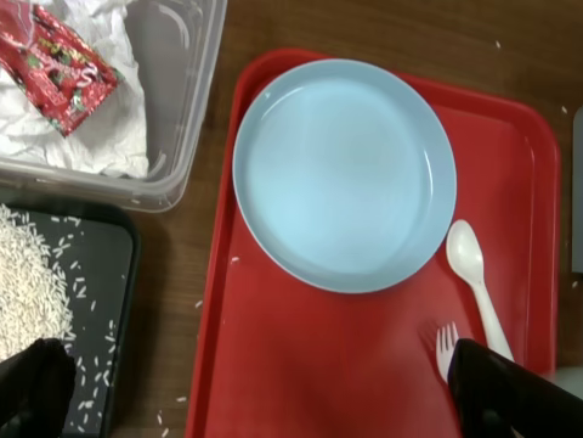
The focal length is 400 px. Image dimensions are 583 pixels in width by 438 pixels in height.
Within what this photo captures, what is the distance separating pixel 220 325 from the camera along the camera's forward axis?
0.955ft

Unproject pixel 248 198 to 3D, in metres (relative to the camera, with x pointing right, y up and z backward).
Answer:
(-0.034, 0.015, -0.304)

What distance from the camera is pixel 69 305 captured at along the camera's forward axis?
265mm

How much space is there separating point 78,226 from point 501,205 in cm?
35.6

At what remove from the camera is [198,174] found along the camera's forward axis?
30.4 cm

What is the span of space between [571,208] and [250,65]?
0.330 metres

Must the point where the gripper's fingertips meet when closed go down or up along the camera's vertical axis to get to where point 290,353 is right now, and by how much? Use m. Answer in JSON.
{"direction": "down", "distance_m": 0.069}

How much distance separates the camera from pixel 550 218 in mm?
368

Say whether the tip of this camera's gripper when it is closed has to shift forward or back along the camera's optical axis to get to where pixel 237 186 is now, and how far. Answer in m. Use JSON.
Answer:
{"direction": "forward", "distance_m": 0.197}

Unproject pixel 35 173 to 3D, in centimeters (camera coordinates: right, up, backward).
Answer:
(-17.2, 3.1, -25.2)

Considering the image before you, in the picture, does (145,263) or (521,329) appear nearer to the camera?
(145,263)

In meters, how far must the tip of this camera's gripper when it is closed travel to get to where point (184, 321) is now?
0.210

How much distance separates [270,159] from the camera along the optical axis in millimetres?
314

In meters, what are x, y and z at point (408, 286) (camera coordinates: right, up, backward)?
(0.097, -0.056, -0.335)

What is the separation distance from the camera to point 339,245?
0.321 meters

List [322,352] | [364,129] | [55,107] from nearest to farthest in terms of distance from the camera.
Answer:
[55,107], [322,352], [364,129]

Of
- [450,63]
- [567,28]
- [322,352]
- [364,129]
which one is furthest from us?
[567,28]

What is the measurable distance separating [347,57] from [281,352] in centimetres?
25.4

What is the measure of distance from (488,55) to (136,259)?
37.0cm

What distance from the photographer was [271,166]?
31.4 cm

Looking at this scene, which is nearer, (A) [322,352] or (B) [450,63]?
(A) [322,352]

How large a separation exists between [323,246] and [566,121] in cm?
28.5

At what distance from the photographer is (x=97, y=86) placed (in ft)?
0.810

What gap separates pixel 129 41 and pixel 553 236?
1.274ft

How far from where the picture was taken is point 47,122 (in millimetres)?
251

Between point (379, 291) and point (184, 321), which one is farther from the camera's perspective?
point (379, 291)

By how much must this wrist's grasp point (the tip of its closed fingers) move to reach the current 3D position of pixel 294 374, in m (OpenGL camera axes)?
(0.010, -0.084, -0.207)
